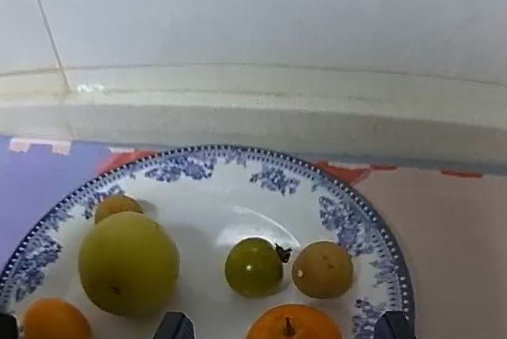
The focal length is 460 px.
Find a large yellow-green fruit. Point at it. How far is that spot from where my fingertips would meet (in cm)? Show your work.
Where the fingertips would meet: pixel (287, 325), depth ~ 12.9 cm
Large yellow-green fruit: pixel (128, 265), depth ~ 19.5 cm
Forward = object depth - fingertip depth = 19.5 - 12.9 = 6.6 cm
Right of the fingertips ~ -7.0 cm
Down from the fingertips ~ -0.6 cm
Straight-line distance = sqrt(forward**2 + right**2 + down**2) = sqrt(6.6**2 + (-7.0)**2 + (-0.6)**2) = 9.6 cm
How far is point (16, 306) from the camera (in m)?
0.214
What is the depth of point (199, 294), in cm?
22.5
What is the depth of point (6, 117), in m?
0.311
